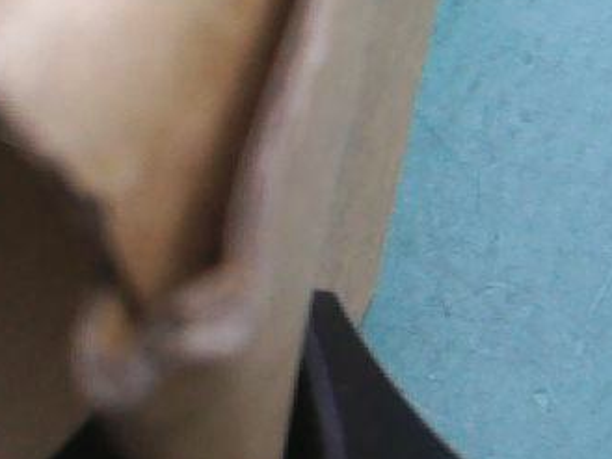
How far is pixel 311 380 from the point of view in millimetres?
96

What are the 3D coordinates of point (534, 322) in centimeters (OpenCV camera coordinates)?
(5.7, 2.3, 24.2)

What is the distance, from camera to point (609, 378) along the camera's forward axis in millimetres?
237

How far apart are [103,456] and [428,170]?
0.609 feet

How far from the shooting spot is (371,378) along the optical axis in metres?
0.10

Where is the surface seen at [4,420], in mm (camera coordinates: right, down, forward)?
(-74, 47, 229)

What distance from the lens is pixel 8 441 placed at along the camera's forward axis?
0.749 ft

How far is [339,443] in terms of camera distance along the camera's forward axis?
0.09 m

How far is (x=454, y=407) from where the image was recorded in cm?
23.5

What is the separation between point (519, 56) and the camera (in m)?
0.27

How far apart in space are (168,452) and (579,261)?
0.18m

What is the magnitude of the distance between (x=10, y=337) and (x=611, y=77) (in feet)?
0.59

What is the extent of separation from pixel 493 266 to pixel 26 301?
0.12 metres

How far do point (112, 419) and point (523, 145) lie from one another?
192 millimetres

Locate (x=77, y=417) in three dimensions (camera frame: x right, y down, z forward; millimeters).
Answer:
(-56, 45, 228)

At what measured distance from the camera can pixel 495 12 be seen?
27.2 cm

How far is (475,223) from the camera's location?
0.25m

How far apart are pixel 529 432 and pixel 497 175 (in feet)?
0.22
